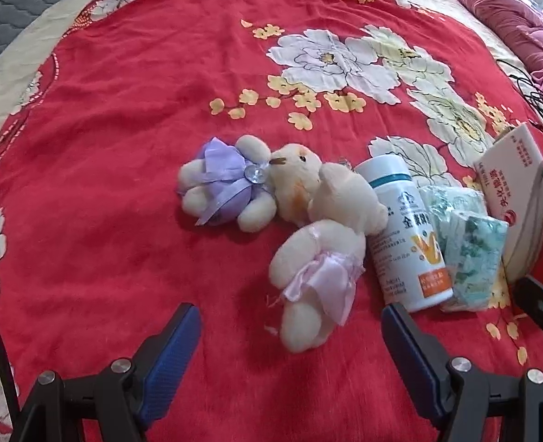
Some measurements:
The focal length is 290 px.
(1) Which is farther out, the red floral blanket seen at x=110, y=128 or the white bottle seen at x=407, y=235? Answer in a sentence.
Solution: The red floral blanket is the more distant one.
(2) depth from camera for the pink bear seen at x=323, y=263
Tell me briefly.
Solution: Roughly 13.2 cm.
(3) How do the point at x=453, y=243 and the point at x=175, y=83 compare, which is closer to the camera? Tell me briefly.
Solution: Should be the point at x=453, y=243.
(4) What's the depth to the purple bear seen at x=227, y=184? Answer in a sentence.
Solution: It's roughly 16.9 cm from the lens.
